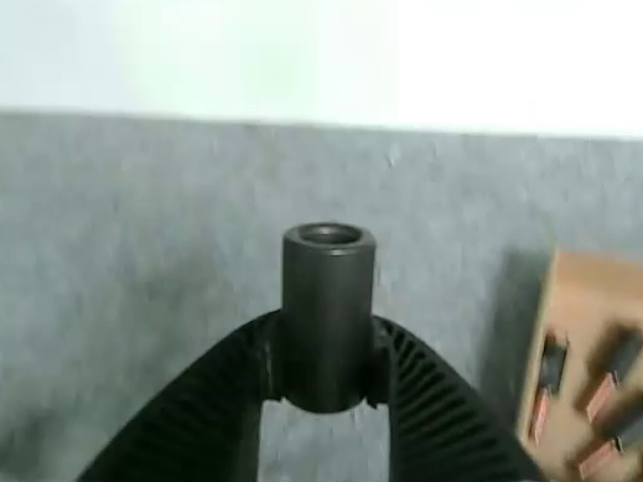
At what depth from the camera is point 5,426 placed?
427mm

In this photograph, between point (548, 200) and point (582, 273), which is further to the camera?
point (548, 200)

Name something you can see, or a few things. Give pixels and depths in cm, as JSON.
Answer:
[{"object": "cardboard box", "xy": [579, 286], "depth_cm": 39.9}, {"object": "dark sleeve", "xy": [327, 297], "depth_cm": 10.3}]

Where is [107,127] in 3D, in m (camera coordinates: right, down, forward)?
(-0.220, -0.118, 0.588)

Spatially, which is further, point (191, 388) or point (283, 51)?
point (283, 51)

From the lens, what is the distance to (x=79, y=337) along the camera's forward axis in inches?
17.97

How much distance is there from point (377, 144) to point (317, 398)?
422 mm

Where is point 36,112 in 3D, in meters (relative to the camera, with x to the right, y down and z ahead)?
(-0.307, -0.140, 0.621)

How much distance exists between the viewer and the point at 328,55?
46.7cm

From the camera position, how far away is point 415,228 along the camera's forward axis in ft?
1.491

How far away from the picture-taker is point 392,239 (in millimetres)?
453

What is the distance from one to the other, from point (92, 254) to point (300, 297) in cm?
44.1

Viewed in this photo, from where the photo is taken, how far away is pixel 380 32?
1.428ft

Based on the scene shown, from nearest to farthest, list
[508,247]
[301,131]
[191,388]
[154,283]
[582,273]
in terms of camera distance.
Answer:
[191,388] → [582,273] → [508,247] → [154,283] → [301,131]

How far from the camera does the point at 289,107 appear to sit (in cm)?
53.5

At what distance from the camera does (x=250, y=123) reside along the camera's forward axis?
55.4 cm

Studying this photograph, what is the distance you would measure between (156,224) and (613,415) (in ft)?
1.269

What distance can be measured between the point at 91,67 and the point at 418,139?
0.322 metres
